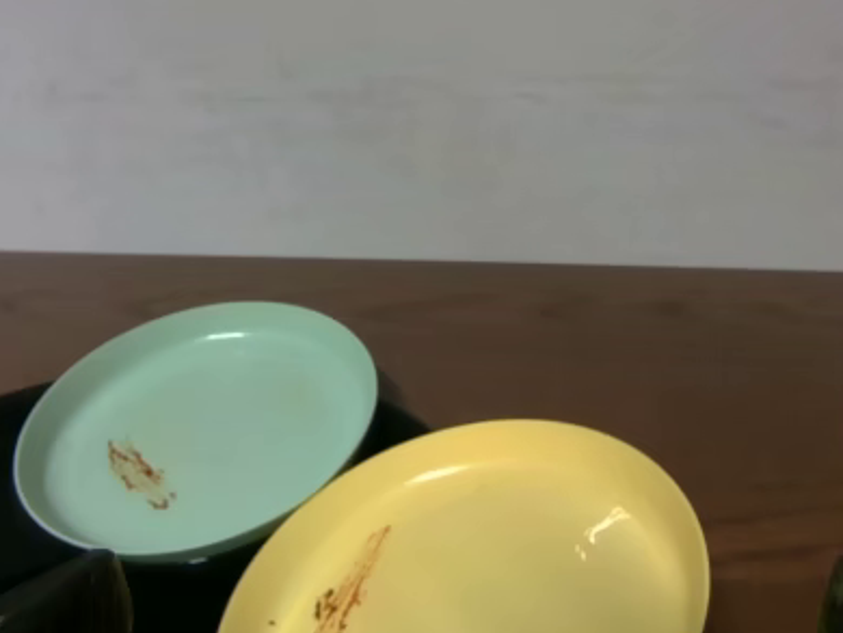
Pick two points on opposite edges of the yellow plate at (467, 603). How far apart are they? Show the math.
True span: about 18.4 cm
Opposite edges: (238, 586), (707, 586)
Apparent span = 707 - 238 = 469 px
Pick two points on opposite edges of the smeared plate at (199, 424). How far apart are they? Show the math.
True span: about 18.6 cm
Opposite edges: (18, 492), (375, 373)
Apparent span = sqrt((375 - 18)^2 + (492 - 373)^2) = 376 px
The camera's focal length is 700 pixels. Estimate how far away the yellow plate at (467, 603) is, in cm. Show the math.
Depth = focal length * true span / apparent span = 700 * 18.4 / 469 = 27.5 cm
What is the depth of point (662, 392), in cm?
43.3
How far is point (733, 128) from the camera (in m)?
0.527
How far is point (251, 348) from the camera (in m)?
0.432
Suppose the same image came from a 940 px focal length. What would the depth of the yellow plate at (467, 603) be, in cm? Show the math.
Depth = focal length * true span / apparent span = 940 * 18.4 / 469 = 36.9 cm
